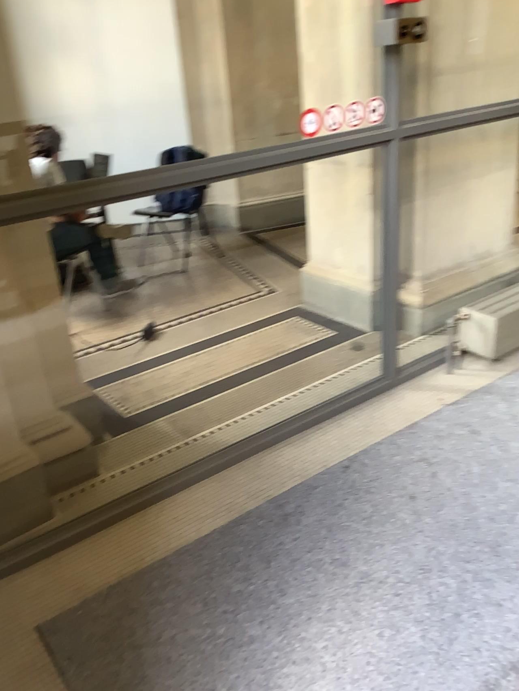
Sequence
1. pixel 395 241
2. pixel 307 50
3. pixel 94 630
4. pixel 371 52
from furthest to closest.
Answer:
1. pixel 307 50
2. pixel 371 52
3. pixel 395 241
4. pixel 94 630

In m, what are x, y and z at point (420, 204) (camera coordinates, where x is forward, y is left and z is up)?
(3.41, -0.84, 0.74)

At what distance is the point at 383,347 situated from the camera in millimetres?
2970

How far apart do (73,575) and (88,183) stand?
124 centimetres

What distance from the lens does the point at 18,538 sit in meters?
2.21

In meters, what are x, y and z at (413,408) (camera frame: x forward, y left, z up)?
(2.85, -0.68, -0.28)

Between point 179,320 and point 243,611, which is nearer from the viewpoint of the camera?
point 243,611

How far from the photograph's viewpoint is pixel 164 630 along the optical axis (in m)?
1.84

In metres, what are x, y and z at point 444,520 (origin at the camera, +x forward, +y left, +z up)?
(2.17, -0.62, -0.59)

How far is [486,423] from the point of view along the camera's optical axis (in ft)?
8.81

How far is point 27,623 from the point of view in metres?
1.90

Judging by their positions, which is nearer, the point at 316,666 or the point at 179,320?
the point at 316,666

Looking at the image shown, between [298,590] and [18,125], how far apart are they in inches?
73.0

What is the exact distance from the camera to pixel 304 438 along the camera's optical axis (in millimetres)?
2686

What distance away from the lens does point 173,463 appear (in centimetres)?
255

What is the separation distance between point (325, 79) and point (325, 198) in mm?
633

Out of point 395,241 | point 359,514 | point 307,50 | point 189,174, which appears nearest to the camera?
point 189,174

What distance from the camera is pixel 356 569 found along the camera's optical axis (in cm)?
200

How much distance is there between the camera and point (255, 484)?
8.04 ft

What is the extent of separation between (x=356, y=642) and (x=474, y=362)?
177cm

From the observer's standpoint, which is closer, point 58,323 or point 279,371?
point 58,323

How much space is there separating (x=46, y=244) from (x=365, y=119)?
134 centimetres

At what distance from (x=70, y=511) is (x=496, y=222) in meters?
2.90
